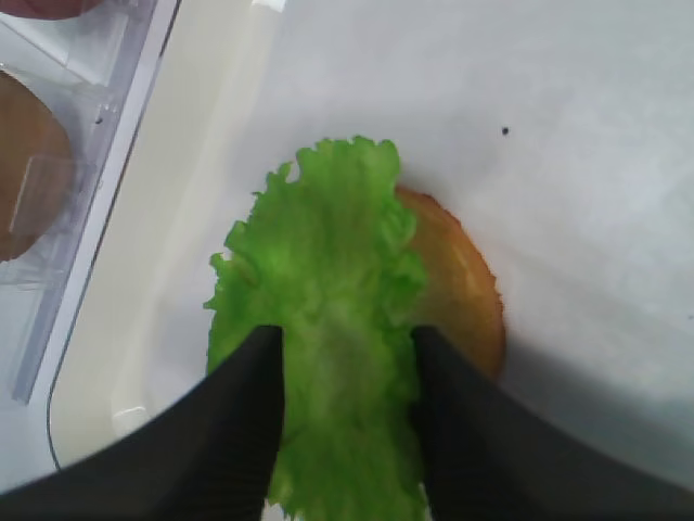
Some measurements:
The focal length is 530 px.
How long is a straight line from the fingertips to the lettuce? A rough figure will do. -> roughly 2 centimeters
